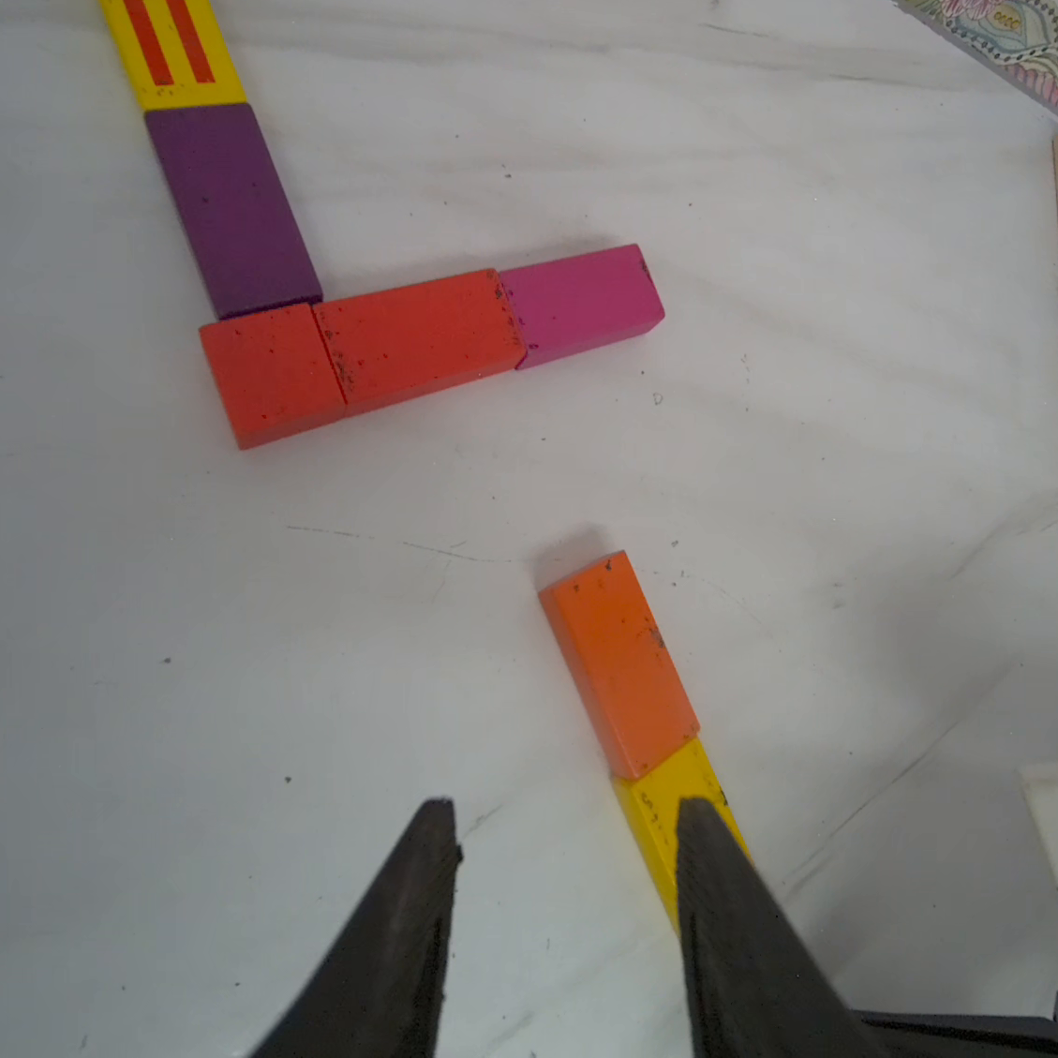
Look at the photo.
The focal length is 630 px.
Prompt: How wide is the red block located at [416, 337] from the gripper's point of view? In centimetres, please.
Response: ~3.2 cm.

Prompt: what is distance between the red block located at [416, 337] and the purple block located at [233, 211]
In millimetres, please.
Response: ~59 mm.

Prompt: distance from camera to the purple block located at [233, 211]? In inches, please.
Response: ~7.0 in.

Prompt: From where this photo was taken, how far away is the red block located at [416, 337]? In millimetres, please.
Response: ~191 mm.

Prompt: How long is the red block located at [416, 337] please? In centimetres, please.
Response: ~5.7 cm.

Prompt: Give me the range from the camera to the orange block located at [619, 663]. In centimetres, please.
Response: ~19.5 cm.

